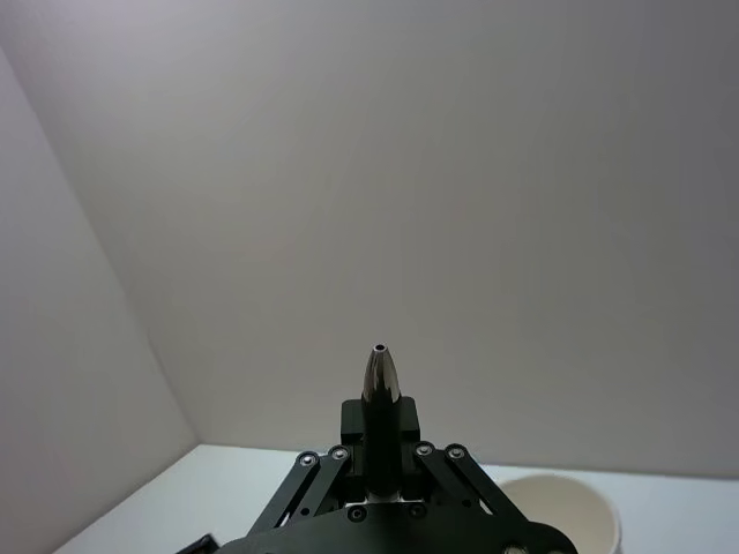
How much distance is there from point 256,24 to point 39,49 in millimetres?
432

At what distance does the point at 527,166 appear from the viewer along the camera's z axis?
35.6 cm

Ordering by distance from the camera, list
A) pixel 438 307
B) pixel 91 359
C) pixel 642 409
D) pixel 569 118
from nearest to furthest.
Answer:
pixel 569 118 < pixel 642 409 < pixel 438 307 < pixel 91 359

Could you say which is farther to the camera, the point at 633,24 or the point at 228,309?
the point at 228,309

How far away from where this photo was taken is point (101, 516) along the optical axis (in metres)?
0.693

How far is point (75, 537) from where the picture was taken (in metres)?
0.666

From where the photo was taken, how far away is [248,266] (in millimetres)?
592

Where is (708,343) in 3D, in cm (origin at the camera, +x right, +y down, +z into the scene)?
(25.0, 4.8, 33.0)

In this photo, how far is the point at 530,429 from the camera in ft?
1.472

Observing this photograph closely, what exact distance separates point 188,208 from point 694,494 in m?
0.621

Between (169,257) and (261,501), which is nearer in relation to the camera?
(261,501)

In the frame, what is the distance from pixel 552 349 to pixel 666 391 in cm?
9.0

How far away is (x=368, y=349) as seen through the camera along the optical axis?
0.532 metres

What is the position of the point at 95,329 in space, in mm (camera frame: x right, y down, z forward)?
(-431, 83, 716)

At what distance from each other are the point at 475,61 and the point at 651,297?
0.224 meters

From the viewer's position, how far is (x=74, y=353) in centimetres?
69.0

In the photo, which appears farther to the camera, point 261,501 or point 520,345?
point 261,501

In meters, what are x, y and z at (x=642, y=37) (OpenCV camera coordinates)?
(0.175, -0.153, 0.286)

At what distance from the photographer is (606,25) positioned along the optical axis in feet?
0.965

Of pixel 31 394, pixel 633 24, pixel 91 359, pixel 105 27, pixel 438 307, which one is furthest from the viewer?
pixel 91 359

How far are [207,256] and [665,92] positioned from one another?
543 millimetres

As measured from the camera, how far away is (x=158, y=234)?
680mm

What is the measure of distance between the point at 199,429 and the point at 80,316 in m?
0.299
